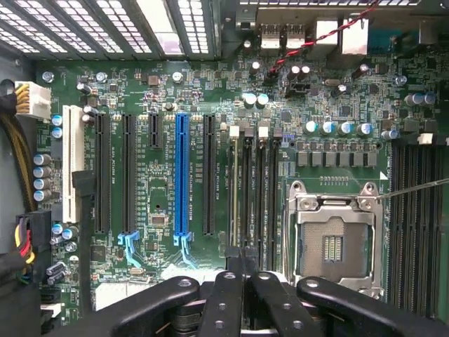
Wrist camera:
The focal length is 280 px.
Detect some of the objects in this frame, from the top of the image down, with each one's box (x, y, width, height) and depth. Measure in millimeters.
cylindrical capacitor: [249, 61, 11, 15], 199 mm
cylindrical capacitor: [351, 64, 18, 15], 198 mm
cylindrical capacitor: [287, 66, 13, 15], 198 mm
cylindrical capacitor: [76, 83, 16, 12], 201 mm
cylindrical capacitor: [331, 84, 16, 14], 199 mm
cylindrical capacitor: [243, 93, 14, 16], 203 mm
cylindrical capacitor: [256, 94, 13, 15], 203 mm
white PCI slot: [62, 105, 22, 118], 199 mm
blue PCIe slot: [173, 113, 17, 133], 206 mm
black PCIe slot: [95, 114, 16, 120], 206 mm
black PCIe slot: [203, 115, 14, 120], 207 mm
black PCIe slot: [121, 115, 15, 119], 207 mm
cylindrical capacitor: [303, 121, 15, 13], 203 mm
cylindrical capacitor: [357, 123, 16, 13], 202 mm
cylindrical capacitor: [381, 130, 18, 10], 202 mm
cylindrical capacitor: [33, 154, 18, 12], 205 mm
cylindrical capacitor: [33, 166, 18, 12], 206 mm
cylindrical capacitor: [33, 178, 18, 12], 206 mm
cylindrical capacitor: [61, 226, 18, 14], 207 mm
cylindrical capacitor: [46, 261, 20, 15], 211 mm

